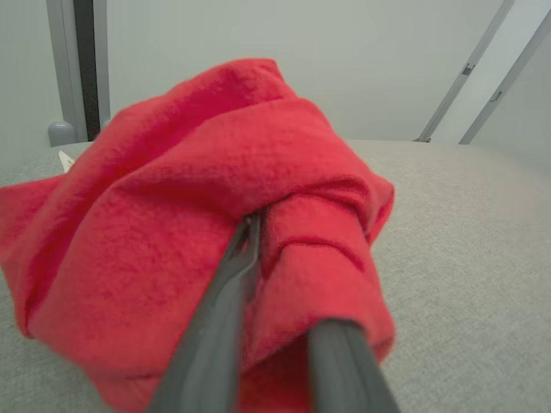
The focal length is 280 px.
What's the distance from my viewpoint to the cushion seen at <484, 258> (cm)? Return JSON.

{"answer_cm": 24.2}

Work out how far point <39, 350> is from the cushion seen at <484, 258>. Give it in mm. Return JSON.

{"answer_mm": 316}

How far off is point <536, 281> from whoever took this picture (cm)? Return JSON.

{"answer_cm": 23.7}

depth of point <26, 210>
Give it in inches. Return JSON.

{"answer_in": 4.9}

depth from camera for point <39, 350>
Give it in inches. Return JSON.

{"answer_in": 5.0}

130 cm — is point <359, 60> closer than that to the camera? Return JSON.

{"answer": true}

